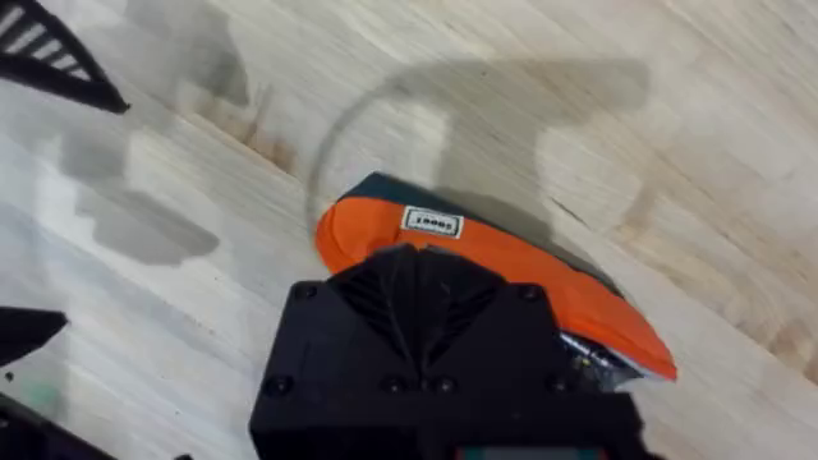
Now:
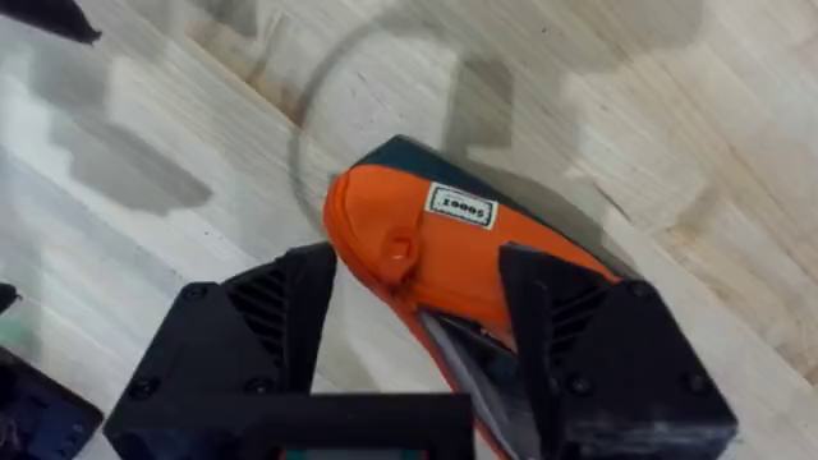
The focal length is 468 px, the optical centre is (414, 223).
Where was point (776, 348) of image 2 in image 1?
[736, 325]
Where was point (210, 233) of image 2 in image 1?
[218, 277]
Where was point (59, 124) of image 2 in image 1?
[85, 195]
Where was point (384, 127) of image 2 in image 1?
[361, 166]
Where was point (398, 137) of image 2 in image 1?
[374, 173]
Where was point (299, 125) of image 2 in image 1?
[290, 174]
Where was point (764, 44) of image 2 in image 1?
[664, 64]
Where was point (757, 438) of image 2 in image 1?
[742, 415]
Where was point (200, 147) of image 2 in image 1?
[206, 202]
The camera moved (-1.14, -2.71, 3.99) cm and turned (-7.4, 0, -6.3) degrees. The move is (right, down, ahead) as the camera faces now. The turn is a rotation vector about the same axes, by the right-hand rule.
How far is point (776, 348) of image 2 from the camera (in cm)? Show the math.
In image 1: (736, 325)
Lens distortion: small
Corrected for the turn = (736, 325) rotated by (7.4, 0, 6.3) degrees = (719, 297)
Parallax in x = 719 - 776 = -57 px
Pixels from centre = 719 - 414 = 305 px
Depth = (focal length · move right - pixels from centre · move ahead) / parallax = (468 · (-1.14) - 305 · 3.99) / (-57) = (-533.52 - 1216.95) / (-57) = -1750.47 / (-57) = 30.7 cm
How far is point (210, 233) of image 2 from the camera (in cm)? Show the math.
In image 1: (218, 277)
Lens distortion: small
Corrected for the turn = (218, 277) rotated by (7.4, 0, 6.3) degrees = (217, 195)
Parallax in y = 195 - 233 = -38 px
Pixels from centre = 195 - 223 = -28 px
Depth = (focal length · move down - pixels from centre · move ahead) / parallax = (468 · (-2.71) - (-28) · 3.99) / (-38) = (-1268.28 - (-111.72)) / (-38) = -1156.56 / (-38) = 30.4 cm
